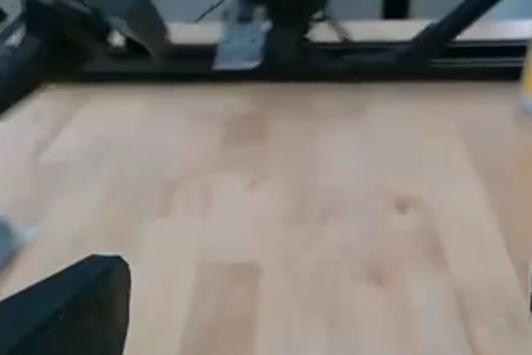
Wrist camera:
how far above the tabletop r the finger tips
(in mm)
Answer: About 236 mm
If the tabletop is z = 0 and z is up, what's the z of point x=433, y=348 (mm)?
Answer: About 0 mm
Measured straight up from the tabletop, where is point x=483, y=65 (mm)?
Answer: About 16 mm
